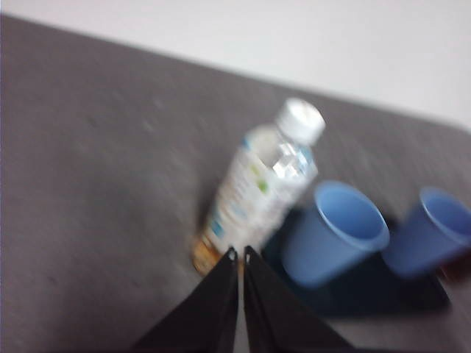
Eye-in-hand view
What is the remaining forward travel for the fingers to reach the bottle? [inches] Tell me briefly. -> About 5.3 in, forward only.
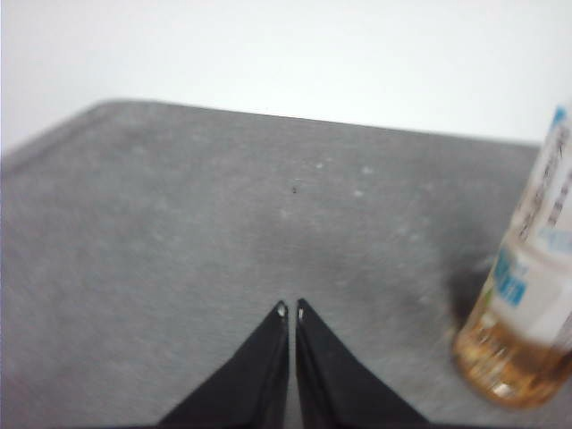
What is the remaining forward travel for the fingers to reach the bottle? [inches] Tell me briefly. -> About 3.6 in, forward only.
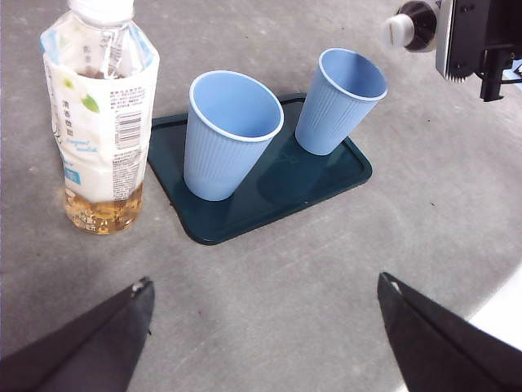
What is the remaining forward travel for the fingers to reach the tray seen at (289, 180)? [inches] Tell me briefly. -> About 12.2 in, forward only.
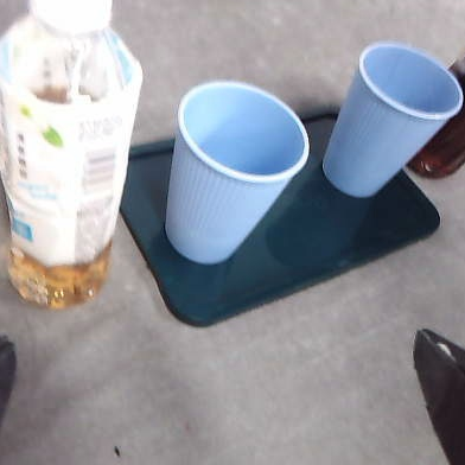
What is the remaining forward travel for the fingers to reach the tray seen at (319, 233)? [inches] Tell me briefly. -> About 11.9 in, forward only.
